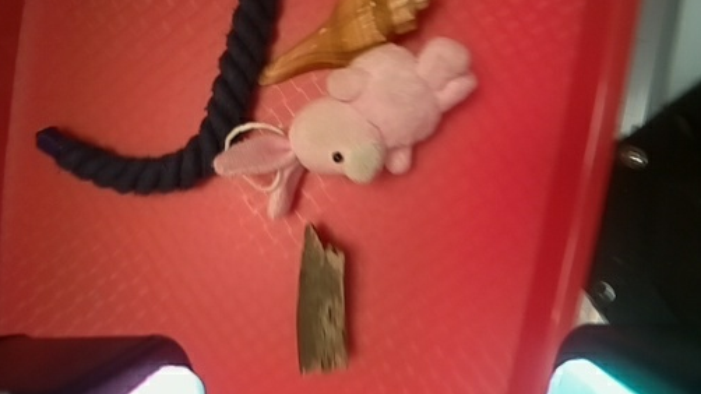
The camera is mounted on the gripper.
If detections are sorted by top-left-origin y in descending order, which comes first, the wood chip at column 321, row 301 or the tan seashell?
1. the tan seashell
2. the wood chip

2.

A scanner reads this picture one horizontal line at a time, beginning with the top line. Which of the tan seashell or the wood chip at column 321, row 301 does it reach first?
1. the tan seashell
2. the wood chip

1.

